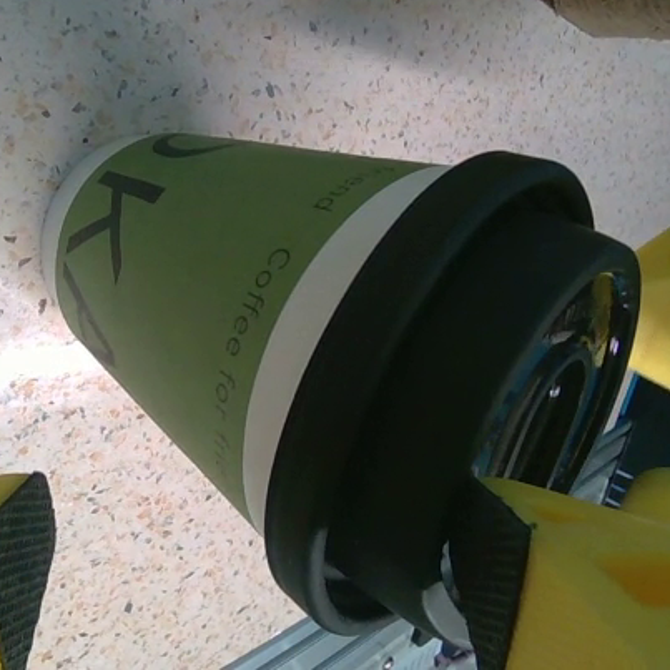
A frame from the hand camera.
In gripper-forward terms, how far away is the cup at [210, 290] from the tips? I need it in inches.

Approx. 1.2 inches

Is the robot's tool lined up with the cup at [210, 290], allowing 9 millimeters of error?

Nope

